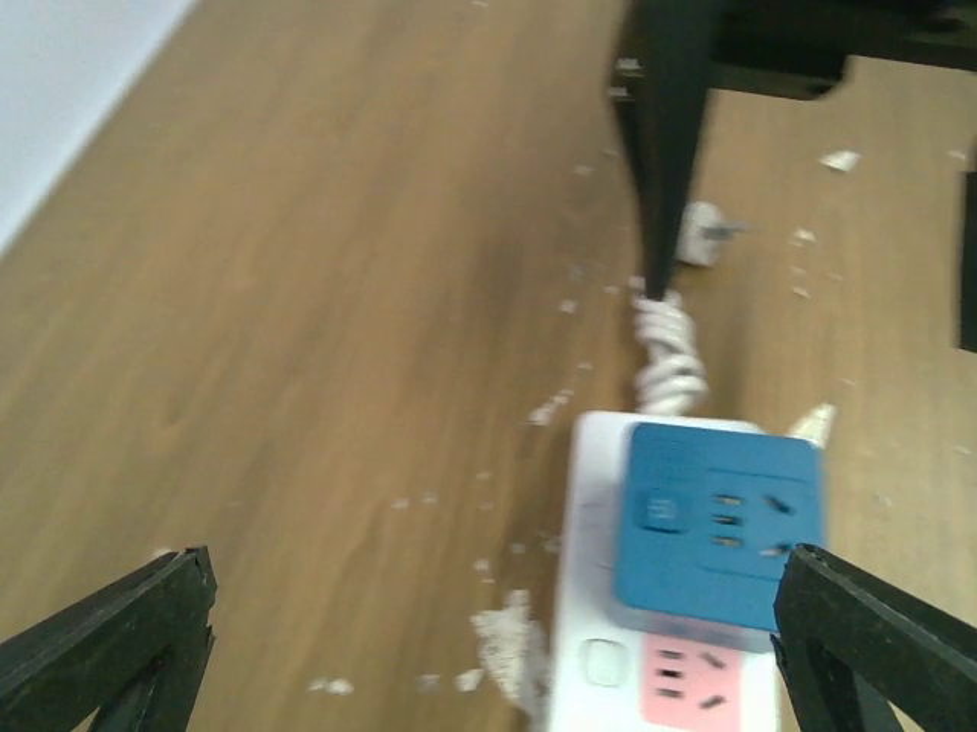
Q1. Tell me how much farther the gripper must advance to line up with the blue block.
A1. about 7.5cm

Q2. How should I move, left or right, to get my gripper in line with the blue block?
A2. right

